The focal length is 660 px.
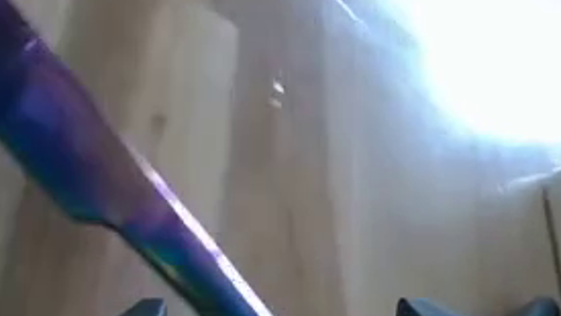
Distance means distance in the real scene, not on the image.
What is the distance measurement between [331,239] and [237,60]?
50 millimetres

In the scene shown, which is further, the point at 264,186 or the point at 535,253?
the point at 535,253

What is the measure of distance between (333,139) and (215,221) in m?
0.05

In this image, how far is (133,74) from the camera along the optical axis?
0.14 meters

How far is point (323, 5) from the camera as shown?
206 mm

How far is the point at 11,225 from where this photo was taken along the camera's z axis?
99mm

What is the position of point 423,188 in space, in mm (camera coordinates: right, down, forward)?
(43, 10, 204)

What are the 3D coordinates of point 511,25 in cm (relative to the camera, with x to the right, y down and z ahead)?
(10.6, -6.1, 32.0)

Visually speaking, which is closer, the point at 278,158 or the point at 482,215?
the point at 278,158

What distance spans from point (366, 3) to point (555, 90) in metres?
0.15

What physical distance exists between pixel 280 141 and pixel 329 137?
0.78 inches

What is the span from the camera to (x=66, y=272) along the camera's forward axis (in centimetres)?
10.4

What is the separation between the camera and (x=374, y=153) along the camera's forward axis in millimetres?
192

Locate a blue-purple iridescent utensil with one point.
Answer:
(3, 68)

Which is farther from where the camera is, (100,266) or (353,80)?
(353,80)

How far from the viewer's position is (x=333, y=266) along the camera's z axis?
0.526 feet

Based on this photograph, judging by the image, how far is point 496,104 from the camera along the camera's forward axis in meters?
0.27

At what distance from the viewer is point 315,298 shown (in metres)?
0.15
